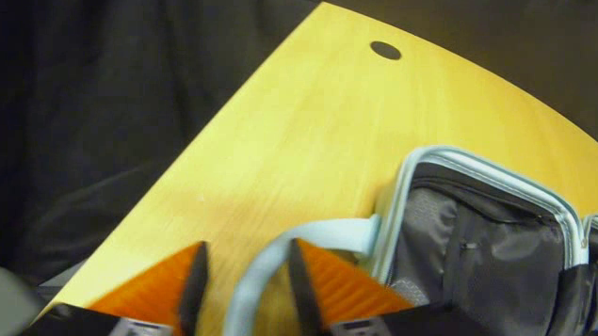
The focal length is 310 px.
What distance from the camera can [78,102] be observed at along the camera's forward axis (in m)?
0.455

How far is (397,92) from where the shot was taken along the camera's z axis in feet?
1.182

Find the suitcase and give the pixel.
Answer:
(484, 250)

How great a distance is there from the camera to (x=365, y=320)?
0.082 metres

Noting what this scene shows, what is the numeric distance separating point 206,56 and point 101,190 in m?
0.462

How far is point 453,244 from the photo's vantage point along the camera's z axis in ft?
0.683

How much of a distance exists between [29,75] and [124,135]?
0.301 m

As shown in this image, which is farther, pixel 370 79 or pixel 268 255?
pixel 370 79

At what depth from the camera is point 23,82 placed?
0.318 m

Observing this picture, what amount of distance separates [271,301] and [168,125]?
0.664 meters

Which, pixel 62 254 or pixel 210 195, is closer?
pixel 210 195

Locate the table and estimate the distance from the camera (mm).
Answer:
(306, 128), 279 mm

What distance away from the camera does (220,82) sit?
2.255ft

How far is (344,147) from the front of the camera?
0.906 ft

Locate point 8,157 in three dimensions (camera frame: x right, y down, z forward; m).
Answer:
(-0.531, 0.006, 0.367)

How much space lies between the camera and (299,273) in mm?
128

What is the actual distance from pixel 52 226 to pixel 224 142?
64.9cm

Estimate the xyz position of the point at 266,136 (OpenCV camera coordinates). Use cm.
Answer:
(-2.9, -3.1, 26.1)

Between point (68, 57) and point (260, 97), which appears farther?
point (68, 57)
